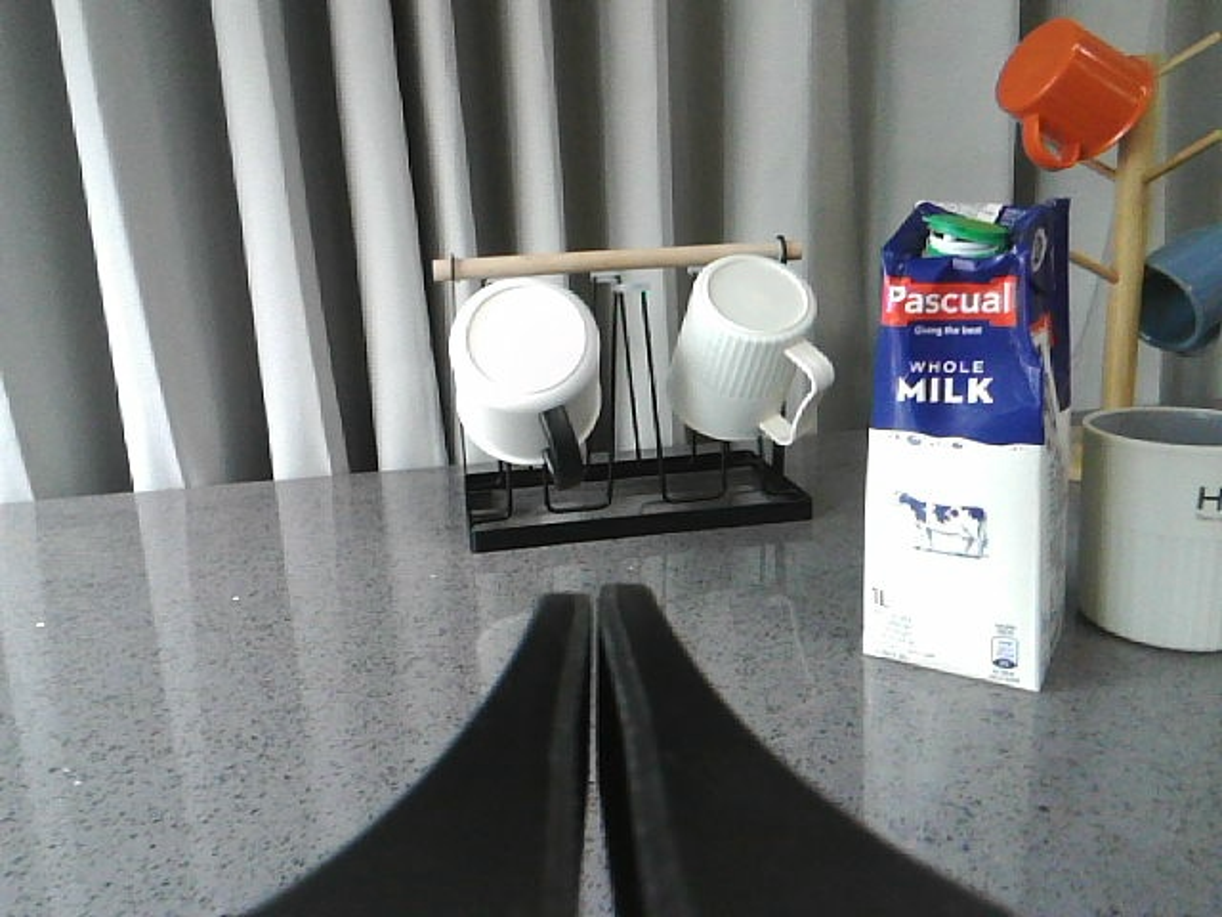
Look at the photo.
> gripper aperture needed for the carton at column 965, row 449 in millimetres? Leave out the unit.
86
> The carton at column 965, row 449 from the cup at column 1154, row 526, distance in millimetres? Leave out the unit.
99
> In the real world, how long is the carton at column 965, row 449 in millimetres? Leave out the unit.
206
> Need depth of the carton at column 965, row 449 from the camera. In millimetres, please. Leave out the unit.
399
